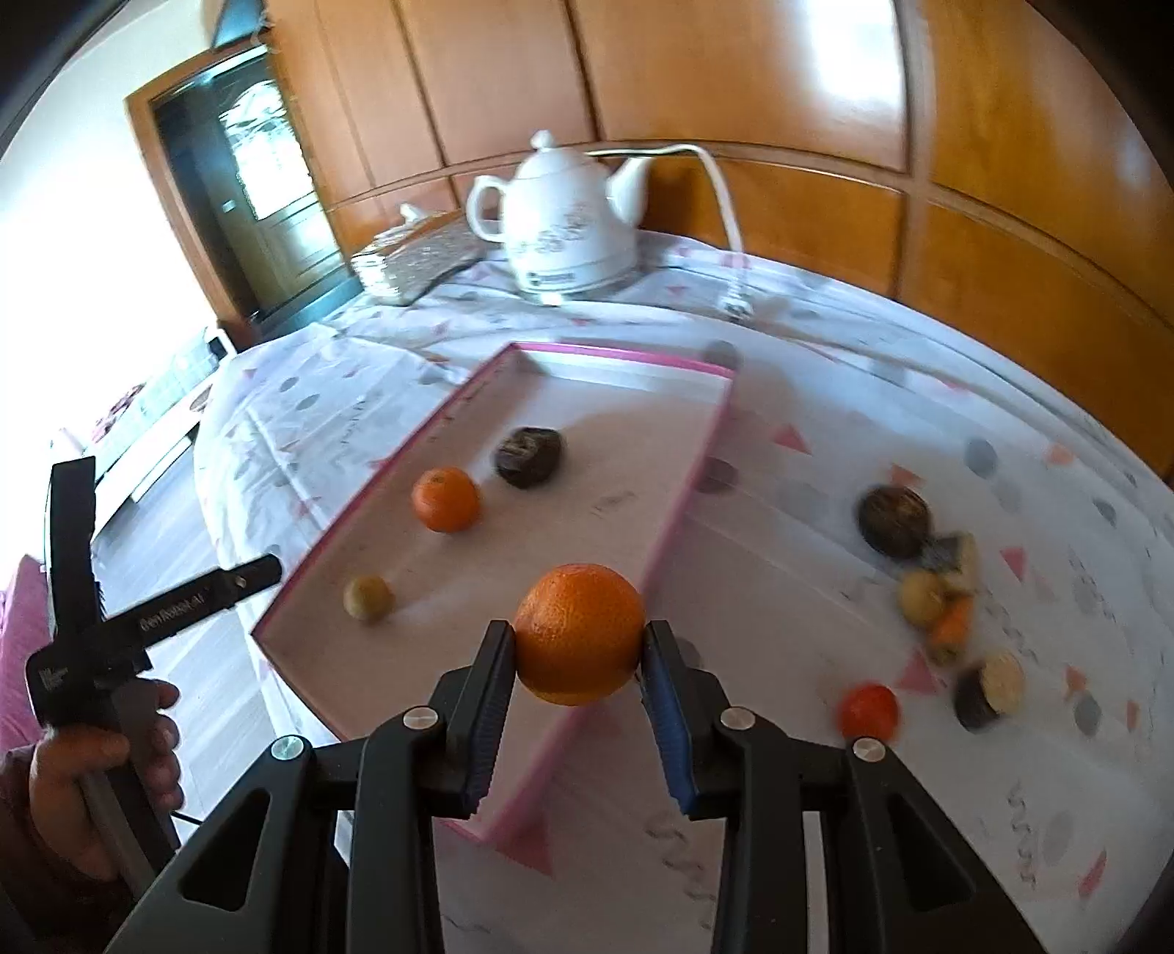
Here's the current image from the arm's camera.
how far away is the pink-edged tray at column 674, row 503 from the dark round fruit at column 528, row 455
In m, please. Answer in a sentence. My estimate is 0.097 m.
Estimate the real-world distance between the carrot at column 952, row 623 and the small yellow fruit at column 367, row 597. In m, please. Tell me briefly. Somewhere around 0.316 m.
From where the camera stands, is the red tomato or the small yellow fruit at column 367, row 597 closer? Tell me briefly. Going with the red tomato.
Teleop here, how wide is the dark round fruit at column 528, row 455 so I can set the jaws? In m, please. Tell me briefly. The dark round fruit at column 528, row 455: about 0.045 m.
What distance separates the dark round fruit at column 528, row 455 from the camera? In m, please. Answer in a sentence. Its depth is about 0.269 m.
